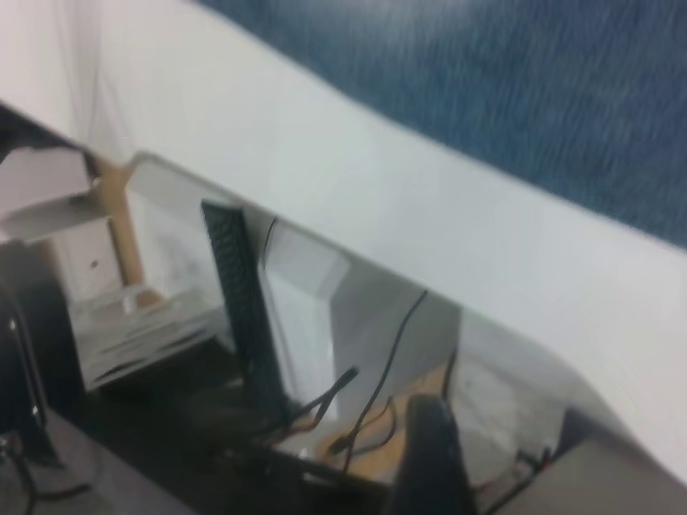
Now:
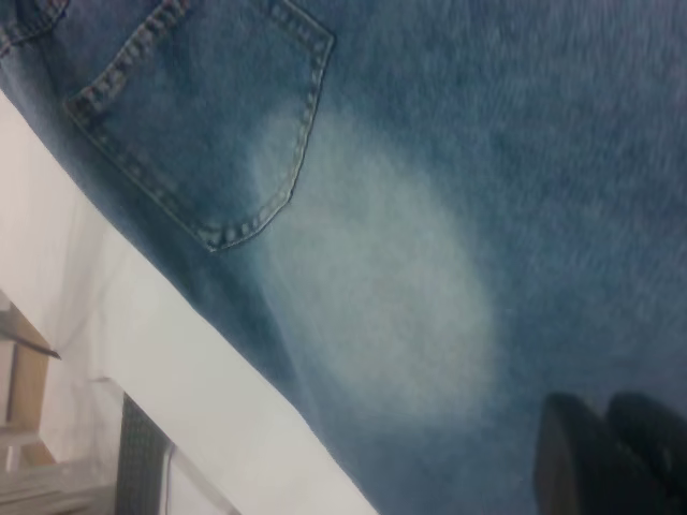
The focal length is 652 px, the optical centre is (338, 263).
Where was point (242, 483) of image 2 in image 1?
[288, 193]
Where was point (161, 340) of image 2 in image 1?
[172, 82]
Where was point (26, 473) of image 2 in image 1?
[143, 315]
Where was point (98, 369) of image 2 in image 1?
[129, 144]
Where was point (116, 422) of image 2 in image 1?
[207, 250]
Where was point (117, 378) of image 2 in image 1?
[149, 147]
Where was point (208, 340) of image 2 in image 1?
[212, 54]
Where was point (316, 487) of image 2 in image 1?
[359, 158]
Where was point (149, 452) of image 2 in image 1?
[243, 267]
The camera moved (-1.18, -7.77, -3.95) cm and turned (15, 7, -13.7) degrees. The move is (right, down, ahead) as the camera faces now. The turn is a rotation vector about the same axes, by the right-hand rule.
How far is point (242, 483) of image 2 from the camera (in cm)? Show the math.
In image 1: (288, 193)
Lens distortion: small
Without the rotation = (288, 193) rotated by (-15, -7, 13.7) degrees = (205, 344)
Parallax in y = 344 - 483 = -139 px
Pixels from centre = 344 - 263 = 81 px
Depth = (focal length * move down - pixels from centre * move ahead) / parallax = (652 * (-7.77) - 81 * (-3.95)) / (-139) = (-5066.04 - (-319.95)) / (-139) = -4746.09 / (-139) = 34.1 cm
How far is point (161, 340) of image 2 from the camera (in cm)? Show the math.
In image 1: (172, 82)
Lens distortion: small
Without the rotation = (172, 82) rotated by (-15, -7, 13.7) degrees = (122, 210)
Parallax in y = 210 - 340 = -130 px
Pixels from centre = 210 - 263 = -53 px
Depth = (focal length * move down - pixels from centre * move ahead) / parallax = (652 * (-7.77) - (-53) * (-3.95)) / (-130) = (-5066.04 - 209.35) / (-130) = -5275.39 / (-130) = 40.6 cm
